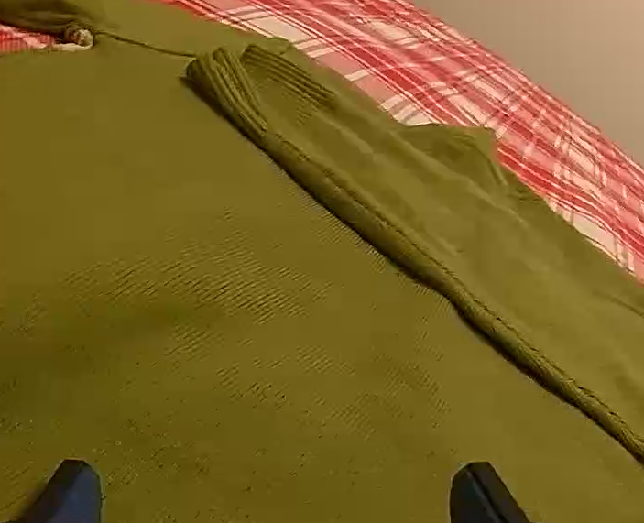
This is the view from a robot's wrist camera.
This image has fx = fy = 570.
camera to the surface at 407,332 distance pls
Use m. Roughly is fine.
About 0.21 m from the camera.
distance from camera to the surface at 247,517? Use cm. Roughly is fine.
The camera is 12 cm from the surface at 247,517.
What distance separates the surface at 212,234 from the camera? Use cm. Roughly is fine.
Around 19 cm.
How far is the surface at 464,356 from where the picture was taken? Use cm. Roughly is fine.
21 cm.
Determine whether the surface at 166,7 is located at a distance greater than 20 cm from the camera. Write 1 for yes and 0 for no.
1
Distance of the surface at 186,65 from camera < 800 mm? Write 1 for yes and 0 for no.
1
